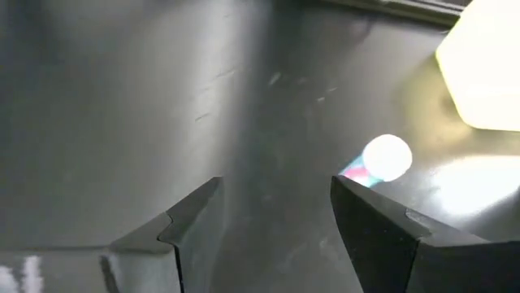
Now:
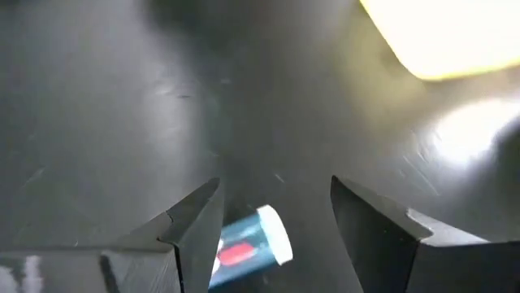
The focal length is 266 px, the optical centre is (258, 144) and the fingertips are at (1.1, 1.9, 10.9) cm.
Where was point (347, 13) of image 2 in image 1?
[421, 63]
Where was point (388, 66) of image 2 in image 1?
[448, 110]
